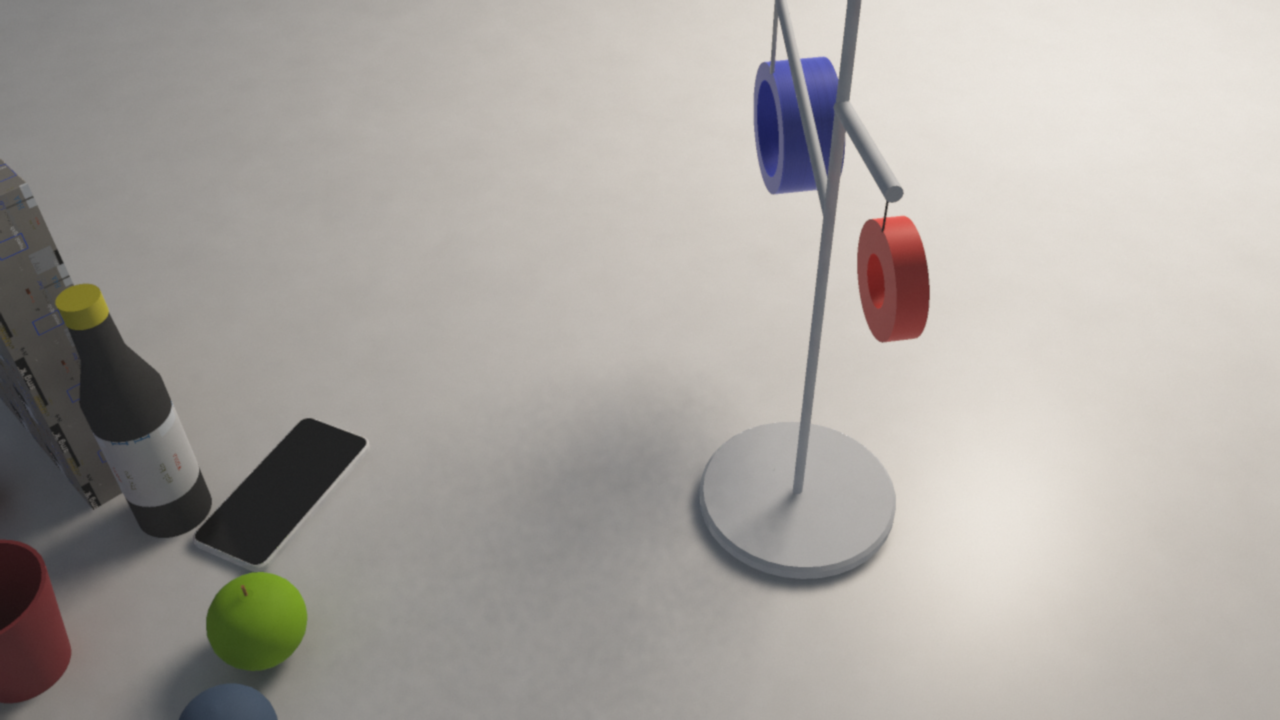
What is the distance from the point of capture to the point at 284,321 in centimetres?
114.2

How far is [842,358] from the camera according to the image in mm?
1091

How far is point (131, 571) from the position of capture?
3.045 ft

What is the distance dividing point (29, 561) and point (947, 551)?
0.69 meters

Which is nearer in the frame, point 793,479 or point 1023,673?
point 1023,673

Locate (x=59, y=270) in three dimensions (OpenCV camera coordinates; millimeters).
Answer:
(-419, -65, 846)

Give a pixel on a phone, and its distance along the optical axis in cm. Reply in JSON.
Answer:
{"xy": [281, 494], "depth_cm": 97.2}

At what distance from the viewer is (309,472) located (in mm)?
989

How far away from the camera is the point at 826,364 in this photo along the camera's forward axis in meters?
1.08

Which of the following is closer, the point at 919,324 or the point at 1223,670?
the point at 919,324

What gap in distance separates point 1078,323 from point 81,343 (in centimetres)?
86.4

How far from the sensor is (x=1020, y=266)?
118.3cm

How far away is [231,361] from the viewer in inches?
43.39

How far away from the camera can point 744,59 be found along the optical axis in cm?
149.2

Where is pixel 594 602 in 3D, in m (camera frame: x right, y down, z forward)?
(-0.035, 0.186, 0.899)

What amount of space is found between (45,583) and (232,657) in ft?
0.45

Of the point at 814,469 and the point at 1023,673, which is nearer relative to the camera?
the point at 1023,673

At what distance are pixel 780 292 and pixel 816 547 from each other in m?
0.32
